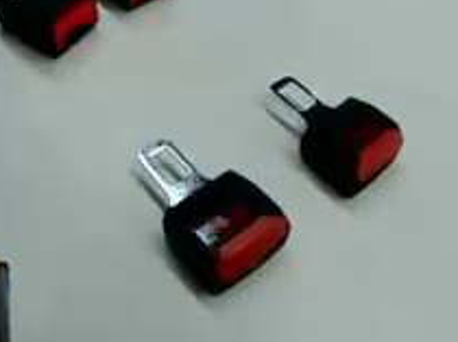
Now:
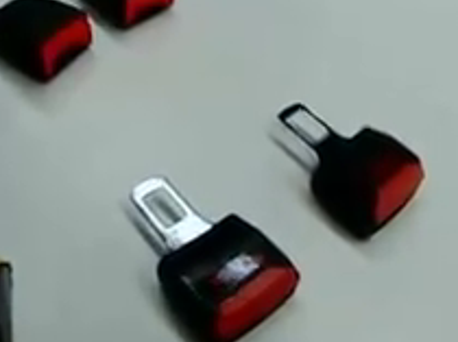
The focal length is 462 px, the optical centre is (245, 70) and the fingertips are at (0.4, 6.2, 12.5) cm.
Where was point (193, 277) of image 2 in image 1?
[194, 227]
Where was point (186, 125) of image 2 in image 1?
[186, 95]
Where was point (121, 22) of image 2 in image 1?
[125, 4]
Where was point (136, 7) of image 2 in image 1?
out of view
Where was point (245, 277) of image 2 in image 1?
[242, 225]
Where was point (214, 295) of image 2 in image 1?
[214, 242]
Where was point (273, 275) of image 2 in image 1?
[268, 223]
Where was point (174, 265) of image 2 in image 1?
[177, 217]
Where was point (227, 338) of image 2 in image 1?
[226, 282]
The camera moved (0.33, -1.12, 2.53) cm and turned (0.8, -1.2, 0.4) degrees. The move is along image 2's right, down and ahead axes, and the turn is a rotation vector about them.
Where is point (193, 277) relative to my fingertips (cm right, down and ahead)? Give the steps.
In image 1: (194, 227)
Lens distortion: too large to triangulate
Depth: about 17.6 cm
Right of the camera: about -2.2 cm
Down from the camera: about 8.5 cm
From the fingertips = (right, down, depth) - fingertips = (-2.2, 8.5, 17.6) - (0.4, 6.2, 12.5) = (-2.6, 2.3, 5.1) cm
Between the fingers? no
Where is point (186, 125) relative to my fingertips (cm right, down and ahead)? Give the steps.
In image 1: (186, 95)
Lens distortion: small
Without the rotation = (186, 95) rotated by (-0.8, 1.2, -0.4) degrees = (196, 102)
Parallax in y = 102 - 125 = -23 px
Pixels from centre = 102 - 70 = 32 px
Depth = (focal length * move down - pixels from centre * move ahead) / parallax = (462 * (-1.12) - 32 * 2.53) / (-23) = (-517.44 - 80.96) / (-23) = -598.4 / (-23) = 26.0 cm
Right of the camera = (x - centre x) * depth / focal length = (186 - 245) * 26.0 / 462 = -3.3 cm
Down from the camera = (y - centre y) * depth / focal length = (125 - 70) * 26.0 / 462 = 3.1 cm
From the fingertips = (right, down, depth) - fingertips = (-3.3, 3.1, 26.0) - (0.4, 6.2, 12.5) = (-3.7, -3.1, 13.5) cm
Between the fingers? no
